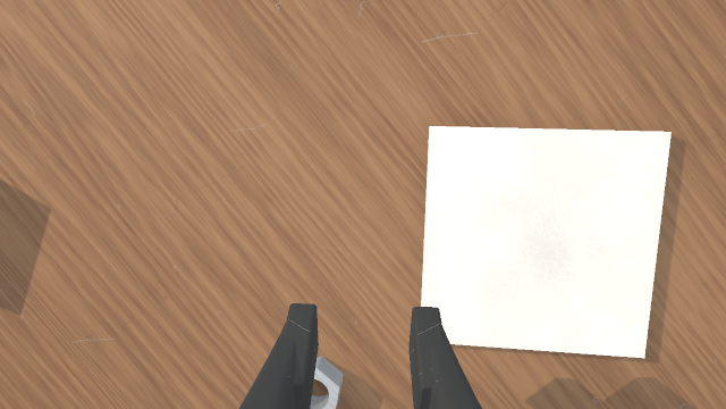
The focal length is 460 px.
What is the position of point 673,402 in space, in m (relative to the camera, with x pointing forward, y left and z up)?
(0.171, -0.114, -0.073)

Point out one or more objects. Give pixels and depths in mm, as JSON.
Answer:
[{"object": "tile", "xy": [543, 236], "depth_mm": 163}, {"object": "nut", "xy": [331, 382], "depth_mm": 174}]

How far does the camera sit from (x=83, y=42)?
177 mm

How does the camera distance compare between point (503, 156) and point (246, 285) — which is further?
point (246, 285)

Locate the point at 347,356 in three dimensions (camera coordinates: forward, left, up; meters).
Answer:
(0.182, 0.006, -0.060)

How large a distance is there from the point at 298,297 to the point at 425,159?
2.84 inches

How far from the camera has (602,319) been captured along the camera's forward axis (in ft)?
0.54

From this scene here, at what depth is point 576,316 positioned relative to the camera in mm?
166

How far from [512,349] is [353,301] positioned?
0.06m

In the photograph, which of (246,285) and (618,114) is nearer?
(618,114)

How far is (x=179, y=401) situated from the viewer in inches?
7.62

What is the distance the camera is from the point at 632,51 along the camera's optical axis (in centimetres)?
15.6

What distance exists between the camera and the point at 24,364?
0.654ft

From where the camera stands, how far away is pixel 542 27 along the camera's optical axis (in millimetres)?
158

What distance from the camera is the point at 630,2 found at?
6.07 inches

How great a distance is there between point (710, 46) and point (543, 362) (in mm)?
123

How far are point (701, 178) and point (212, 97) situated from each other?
0.578 ft
